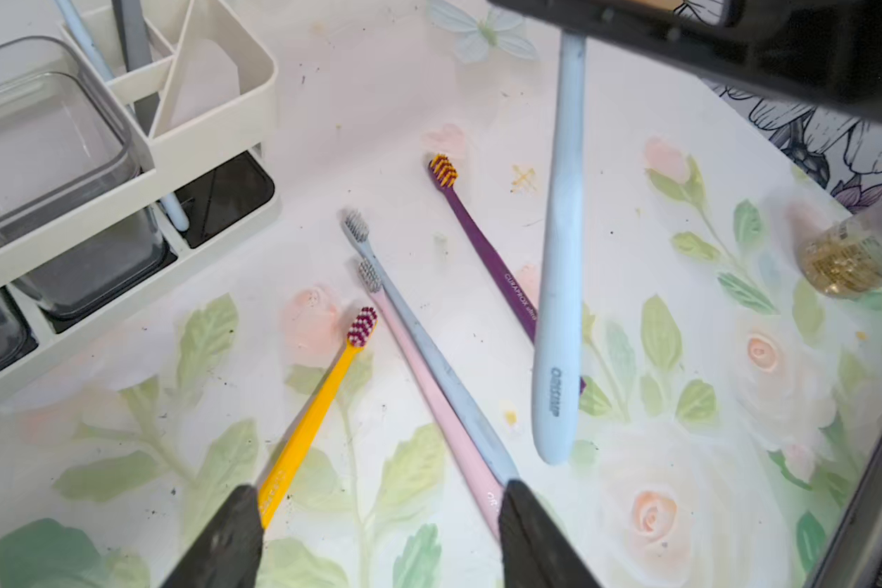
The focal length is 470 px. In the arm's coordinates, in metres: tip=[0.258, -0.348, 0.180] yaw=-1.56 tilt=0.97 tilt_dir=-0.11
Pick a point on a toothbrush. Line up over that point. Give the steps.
Toothbrush: pixel (484, 489)
Going straight down, the gripper lands at: (325, 516)
Gap right in the image ≈ 0.087 m
Gap up in the image ≈ 0.013 m
Image right, in the arm's axes = (cos(yaw), sin(yaw)) = (cos(-1.56), sin(-1.56)) = (0.011, -1.000)
Image up, in the arm's axes = (-sin(yaw), cos(yaw)) = (1.000, 0.011)
Move = gap right × image right + gap up × image up = 0.087 × (0.011, -1.000) + 0.013 × (1.000, 0.011) = (0.014, -0.087) m
New position = tip + move = (0.258, -0.348) + (0.014, -0.087) = (0.272, -0.435) m
Distance to move = √(0.014² + (-0.087)²) = 0.088 m
Already lined up (within 0.02 m)? 0.088 ≥ 0.02, so no
